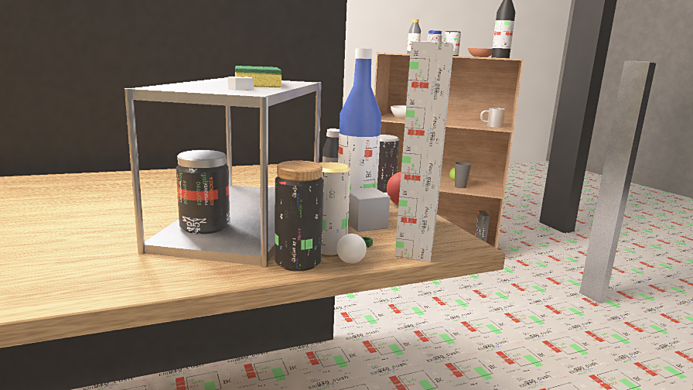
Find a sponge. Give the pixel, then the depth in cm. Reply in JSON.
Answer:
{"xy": [261, 75], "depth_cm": 77.0}

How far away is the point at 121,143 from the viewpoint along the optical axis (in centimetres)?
119.5

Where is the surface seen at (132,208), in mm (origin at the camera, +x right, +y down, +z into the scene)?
(-394, 25, 904)

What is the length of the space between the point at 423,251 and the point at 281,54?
77.0cm

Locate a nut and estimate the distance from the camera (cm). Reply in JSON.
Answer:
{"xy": [240, 83], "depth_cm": 69.9}

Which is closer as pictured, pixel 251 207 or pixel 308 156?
pixel 251 207

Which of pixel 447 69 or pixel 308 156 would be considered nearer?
pixel 447 69

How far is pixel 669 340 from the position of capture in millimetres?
1684

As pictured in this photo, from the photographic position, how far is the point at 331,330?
1584 mm

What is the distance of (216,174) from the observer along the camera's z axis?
0.738 m

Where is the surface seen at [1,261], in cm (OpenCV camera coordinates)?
(-47.0, 9.0, 66.9)

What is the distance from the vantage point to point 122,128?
1.187 metres

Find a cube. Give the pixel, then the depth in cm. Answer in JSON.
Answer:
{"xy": [368, 209], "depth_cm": 83.3}

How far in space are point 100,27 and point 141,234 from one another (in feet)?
2.147

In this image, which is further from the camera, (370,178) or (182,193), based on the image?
(370,178)

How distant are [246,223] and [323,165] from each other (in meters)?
0.191

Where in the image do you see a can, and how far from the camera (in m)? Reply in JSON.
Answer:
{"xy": [335, 206], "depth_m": 0.706}

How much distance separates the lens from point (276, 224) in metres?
0.670

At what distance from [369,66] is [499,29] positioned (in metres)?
1.408

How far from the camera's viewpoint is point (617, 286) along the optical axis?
81.48 inches

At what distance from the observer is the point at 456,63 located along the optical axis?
2370 millimetres
